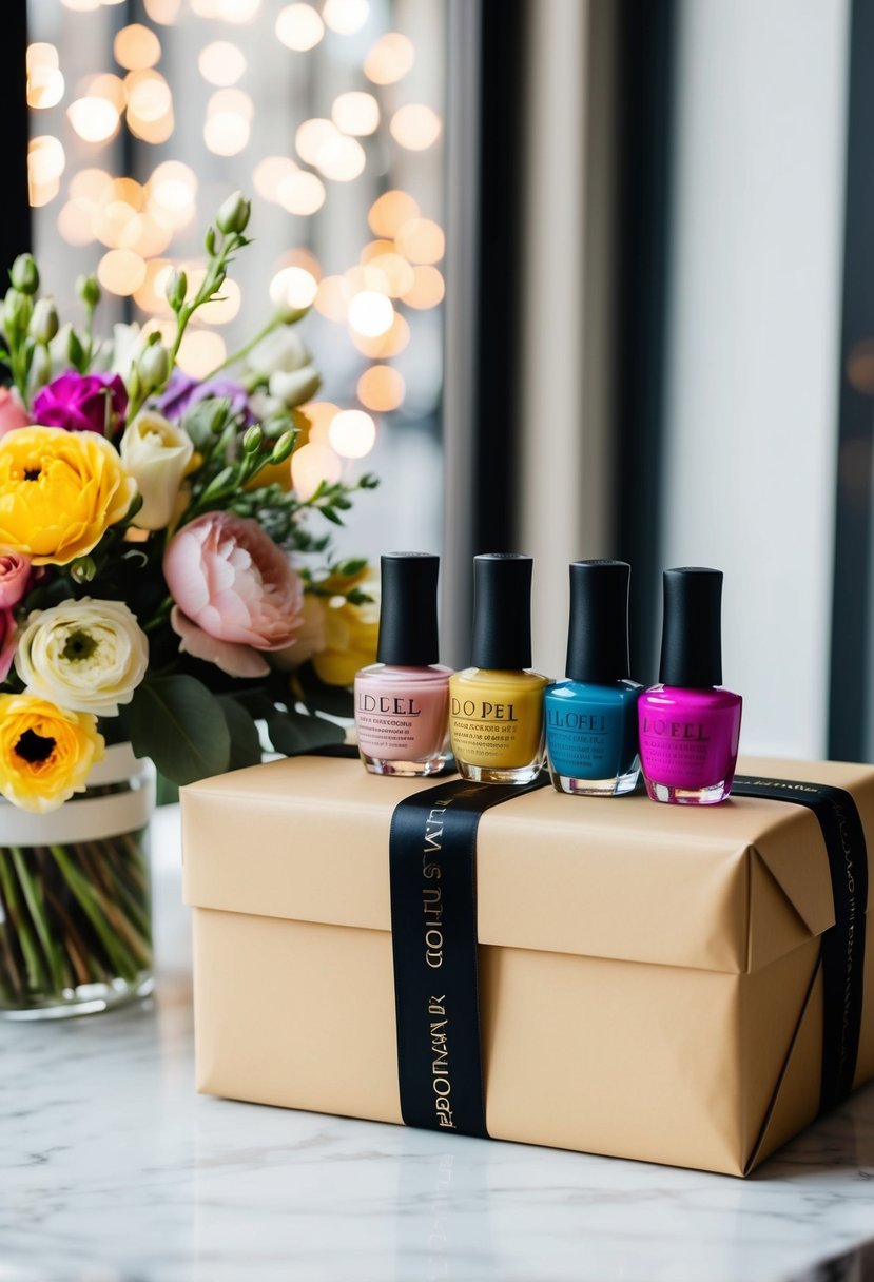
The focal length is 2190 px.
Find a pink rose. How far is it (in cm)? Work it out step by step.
Pixel: (233, 582)
Edge pixels: (179, 529), (292, 640)
Size in pixels = √((292 − 179)² + (640 − 529)²) = 158 px
Real size ≈ 6.1 cm
Depth = focal length × real size / size in pixels = 2190 × 6.1 / 158 = 84.6 cm
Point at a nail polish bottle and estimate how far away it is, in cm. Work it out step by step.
Pixel: (691, 699)
Edge pixels: (688, 804), (694, 568)
Size in pixels = √((694 − 688)² + (804 − 568)²) = 236 px
Real size ≈ 8.0 cm
Depth = focal length × real size / size in pixels = 2190 × 8.0 / 236 = 74.2 cm
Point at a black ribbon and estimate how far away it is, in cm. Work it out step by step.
Pixel: (440, 951)
Edge pixels: (438, 1128), (442, 784)
Size in pixels = √((442 − 438)² + (1128 − 784)²) = 344 px
Real size ≈ 11.6 cm
Depth = focal length × real size / size in pixels = 2190 × 11.6 / 344 = 73.8 cm
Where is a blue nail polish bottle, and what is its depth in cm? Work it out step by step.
Pixel: (595, 688)
Edge pixels: (589, 794), (600, 561)
Size in pixels = √((600 − 589)² + (794 − 561)²) = 233 px
Real size ≈ 8.1 cm
Depth = focal length × real size / size in pixels = 2190 × 8.1 / 233 = 76.1 cm
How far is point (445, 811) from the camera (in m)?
0.739
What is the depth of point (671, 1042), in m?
0.715
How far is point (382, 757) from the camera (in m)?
0.798
